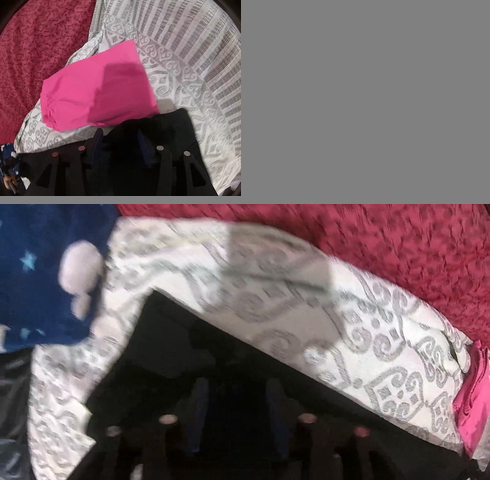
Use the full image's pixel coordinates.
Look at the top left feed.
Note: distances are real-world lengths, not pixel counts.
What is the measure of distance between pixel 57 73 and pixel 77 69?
75 millimetres

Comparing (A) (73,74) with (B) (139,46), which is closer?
(B) (139,46)

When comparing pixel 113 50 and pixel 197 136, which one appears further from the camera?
pixel 113 50

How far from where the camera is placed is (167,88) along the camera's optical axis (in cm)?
17.2

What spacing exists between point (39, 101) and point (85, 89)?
22.4cm

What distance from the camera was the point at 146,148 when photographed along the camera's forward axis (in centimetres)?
7.5

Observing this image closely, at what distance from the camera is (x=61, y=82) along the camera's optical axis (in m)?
0.215

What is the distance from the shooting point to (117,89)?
18.2cm

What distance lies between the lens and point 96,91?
19.0 centimetres

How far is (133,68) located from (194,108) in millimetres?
146

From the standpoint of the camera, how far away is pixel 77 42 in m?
0.216

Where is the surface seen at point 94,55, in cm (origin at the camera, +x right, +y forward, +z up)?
(-6.8, 22.6, 11.4)

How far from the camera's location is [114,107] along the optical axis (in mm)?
172

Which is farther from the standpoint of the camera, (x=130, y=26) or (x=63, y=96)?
(x=63, y=96)

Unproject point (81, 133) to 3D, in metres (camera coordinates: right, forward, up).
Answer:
(-0.093, 0.200, -0.082)

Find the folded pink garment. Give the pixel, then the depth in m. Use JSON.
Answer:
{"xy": [97, 93], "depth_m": 0.187}

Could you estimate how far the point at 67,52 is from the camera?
221 millimetres

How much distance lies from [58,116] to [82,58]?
0.169 m
